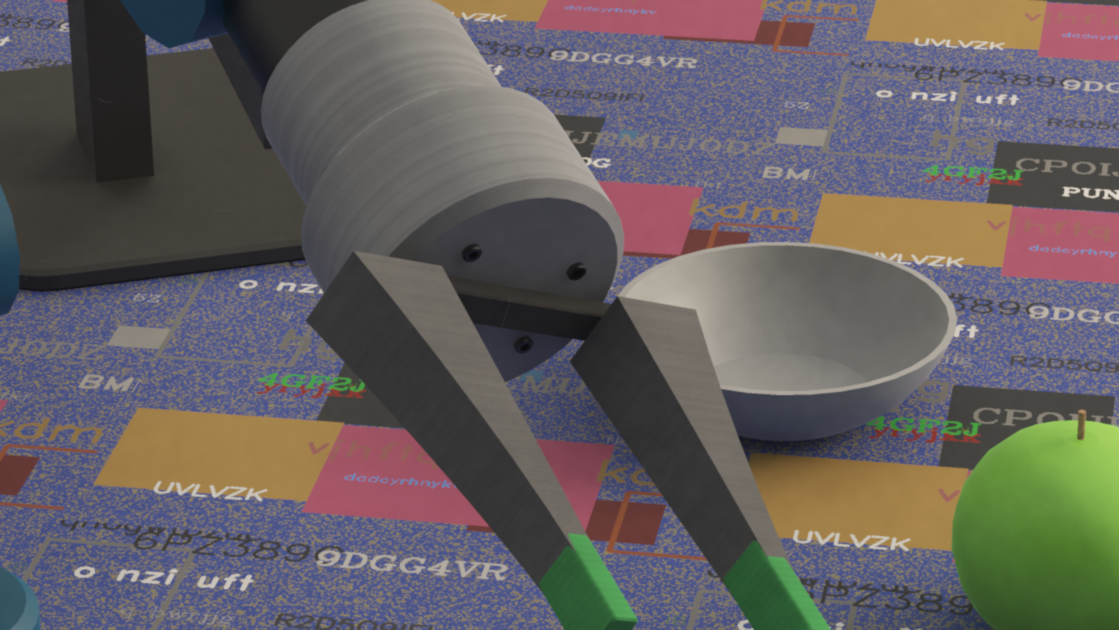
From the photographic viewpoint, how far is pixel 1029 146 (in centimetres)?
169.3

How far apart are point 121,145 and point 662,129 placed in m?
0.245

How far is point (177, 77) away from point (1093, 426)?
59.3 cm

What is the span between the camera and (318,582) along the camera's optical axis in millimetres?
1358

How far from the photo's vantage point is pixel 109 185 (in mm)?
1643

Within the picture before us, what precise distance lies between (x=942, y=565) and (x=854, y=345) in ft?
0.514

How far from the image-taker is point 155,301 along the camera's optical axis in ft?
5.130

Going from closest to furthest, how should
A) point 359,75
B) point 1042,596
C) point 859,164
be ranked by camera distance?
point 359,75, point 1042,596, point 859,164

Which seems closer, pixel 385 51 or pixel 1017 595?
pixel 385 51

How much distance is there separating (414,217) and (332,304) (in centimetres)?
3.2

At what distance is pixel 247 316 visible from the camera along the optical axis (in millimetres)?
1549

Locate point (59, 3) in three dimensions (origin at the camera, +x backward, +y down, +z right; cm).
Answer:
(-185.9, -15.1, -24.2)

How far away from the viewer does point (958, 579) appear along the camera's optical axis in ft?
4.448

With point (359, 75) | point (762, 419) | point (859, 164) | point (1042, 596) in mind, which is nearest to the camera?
point (359, 75)

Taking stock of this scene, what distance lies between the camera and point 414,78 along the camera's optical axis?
3.096 ft

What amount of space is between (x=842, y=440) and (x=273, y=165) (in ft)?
1.086

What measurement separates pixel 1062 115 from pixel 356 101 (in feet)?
2.719

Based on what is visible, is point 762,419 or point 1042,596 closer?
point 1042,596

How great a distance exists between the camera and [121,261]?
1575mm

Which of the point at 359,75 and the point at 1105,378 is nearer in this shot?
the point at 359,75

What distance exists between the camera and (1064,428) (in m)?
1.295

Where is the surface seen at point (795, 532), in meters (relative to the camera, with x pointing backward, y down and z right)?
(-1.387, 0.079, 0.085)

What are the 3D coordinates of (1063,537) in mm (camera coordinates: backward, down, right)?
(-1263, 73, 166)
